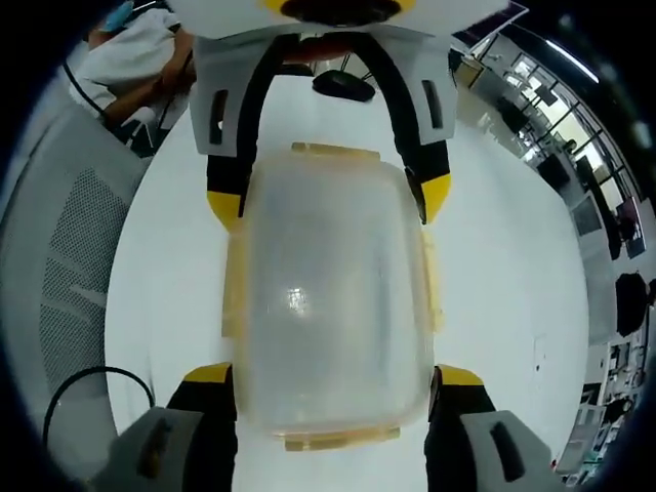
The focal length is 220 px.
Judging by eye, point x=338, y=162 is seven inches from the camera.
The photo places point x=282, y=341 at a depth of five inches.
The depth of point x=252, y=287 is six inches.
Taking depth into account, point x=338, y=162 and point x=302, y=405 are eight inches apart.
